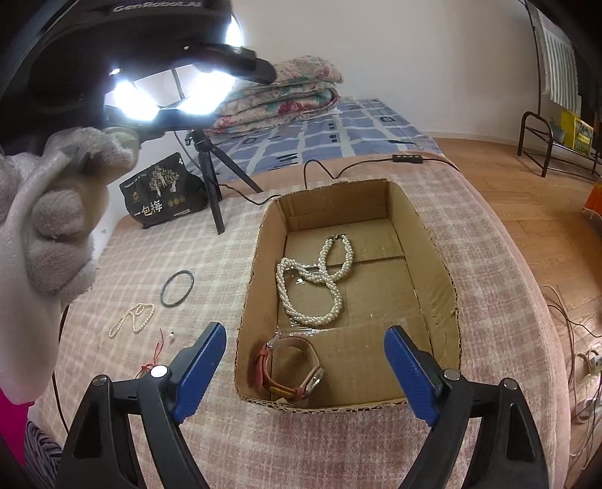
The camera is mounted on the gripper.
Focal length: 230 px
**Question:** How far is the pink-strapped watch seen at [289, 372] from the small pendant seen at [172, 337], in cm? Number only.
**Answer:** 17.4

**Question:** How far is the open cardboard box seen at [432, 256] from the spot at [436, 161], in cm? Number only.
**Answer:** 35.8

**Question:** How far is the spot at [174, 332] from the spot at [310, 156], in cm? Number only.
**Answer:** 53.7

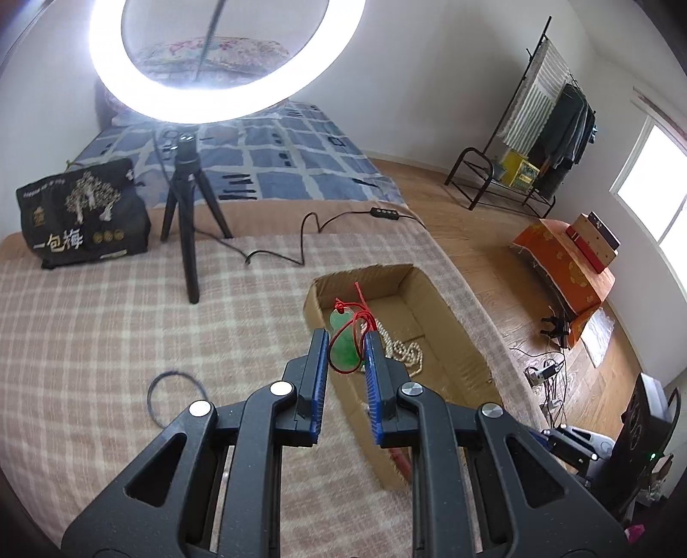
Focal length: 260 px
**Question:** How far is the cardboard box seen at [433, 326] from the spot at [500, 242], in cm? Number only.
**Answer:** 149.3

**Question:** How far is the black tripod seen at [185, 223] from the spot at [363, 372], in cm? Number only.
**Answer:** 27.7

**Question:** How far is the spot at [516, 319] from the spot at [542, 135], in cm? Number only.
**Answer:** 160.3

